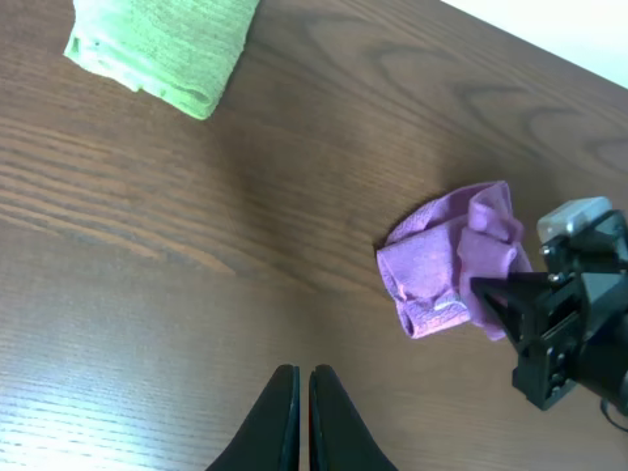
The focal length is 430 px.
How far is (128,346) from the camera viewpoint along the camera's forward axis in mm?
326

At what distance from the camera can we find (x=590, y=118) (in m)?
0.54

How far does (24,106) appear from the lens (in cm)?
32.3

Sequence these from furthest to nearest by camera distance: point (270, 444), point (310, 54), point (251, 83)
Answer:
point (310, 54) > point (251, 83) > point (270, 444)

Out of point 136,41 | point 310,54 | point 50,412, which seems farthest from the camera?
point 310,54

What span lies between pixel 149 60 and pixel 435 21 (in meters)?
0.32

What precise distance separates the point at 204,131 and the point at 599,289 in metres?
0.32

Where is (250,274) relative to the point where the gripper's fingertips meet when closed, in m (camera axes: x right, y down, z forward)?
(-0.051, -0.001, 0.271)

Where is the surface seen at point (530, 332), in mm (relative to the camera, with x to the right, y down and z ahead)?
(148, 67, 293)

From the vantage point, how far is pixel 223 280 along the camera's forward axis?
0.36m

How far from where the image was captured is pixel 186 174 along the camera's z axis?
0.36 meters

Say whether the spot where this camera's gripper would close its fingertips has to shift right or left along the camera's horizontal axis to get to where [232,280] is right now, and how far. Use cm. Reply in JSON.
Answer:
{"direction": "left", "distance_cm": 6.6}

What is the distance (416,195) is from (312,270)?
138 millimetres

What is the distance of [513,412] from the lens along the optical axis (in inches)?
17.34

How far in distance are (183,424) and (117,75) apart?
0.28 m

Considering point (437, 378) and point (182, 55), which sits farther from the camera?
point (437, 378)

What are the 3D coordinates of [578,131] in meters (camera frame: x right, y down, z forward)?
(0.328, -0.129, 0.533)

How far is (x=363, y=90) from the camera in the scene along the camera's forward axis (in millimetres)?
432

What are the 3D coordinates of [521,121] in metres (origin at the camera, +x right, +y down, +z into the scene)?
(0.242, -0.134, 0.501)

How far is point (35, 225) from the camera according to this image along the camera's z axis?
0.32m

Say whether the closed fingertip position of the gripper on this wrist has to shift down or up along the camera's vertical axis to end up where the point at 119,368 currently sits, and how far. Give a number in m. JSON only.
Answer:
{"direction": "down", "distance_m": 0.068}

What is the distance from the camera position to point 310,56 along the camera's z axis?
41.6cm

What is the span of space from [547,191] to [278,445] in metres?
0.53

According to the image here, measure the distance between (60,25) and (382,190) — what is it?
0.32m

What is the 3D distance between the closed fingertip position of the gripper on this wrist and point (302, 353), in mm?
286

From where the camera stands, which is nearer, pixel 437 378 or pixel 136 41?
pixel 136 41

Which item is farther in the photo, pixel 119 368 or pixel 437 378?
pixel 437 378
